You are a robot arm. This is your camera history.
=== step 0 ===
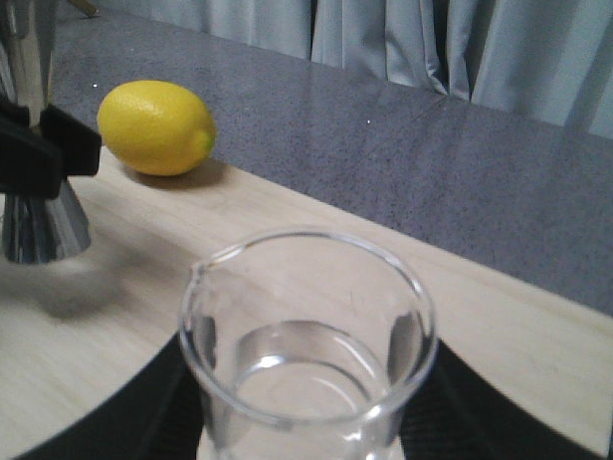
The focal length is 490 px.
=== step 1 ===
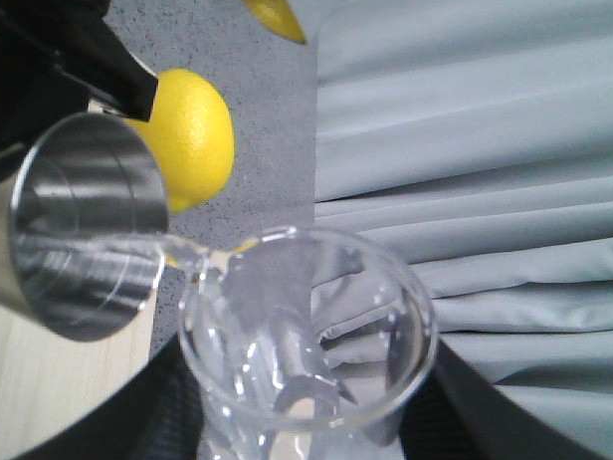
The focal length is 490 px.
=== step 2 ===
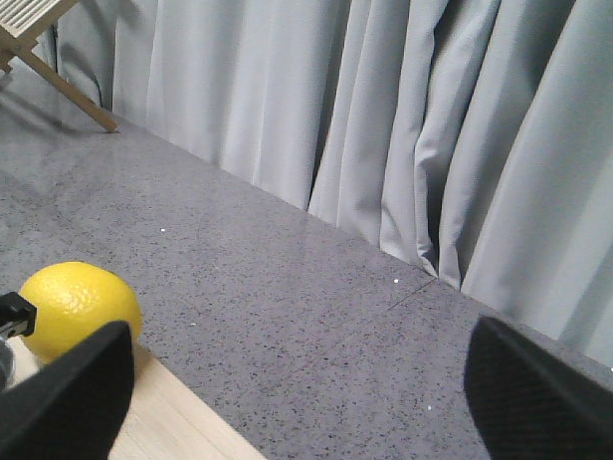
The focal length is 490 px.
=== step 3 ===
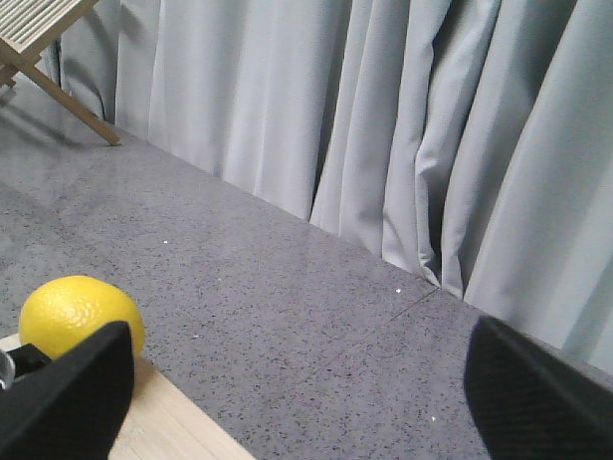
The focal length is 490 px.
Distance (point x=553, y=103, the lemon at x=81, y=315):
16.3 in
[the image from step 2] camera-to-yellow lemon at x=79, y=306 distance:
11.5 in
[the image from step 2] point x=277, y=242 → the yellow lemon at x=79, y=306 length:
11.7 in
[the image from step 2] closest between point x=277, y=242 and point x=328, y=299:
point x=328, y=299
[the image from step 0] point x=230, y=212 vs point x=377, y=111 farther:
point x=377, y=111
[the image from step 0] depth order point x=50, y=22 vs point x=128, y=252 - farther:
point x=128, y=252
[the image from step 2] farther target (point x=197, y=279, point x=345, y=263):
point x=345, y=263
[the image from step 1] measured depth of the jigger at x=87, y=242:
4.4 in
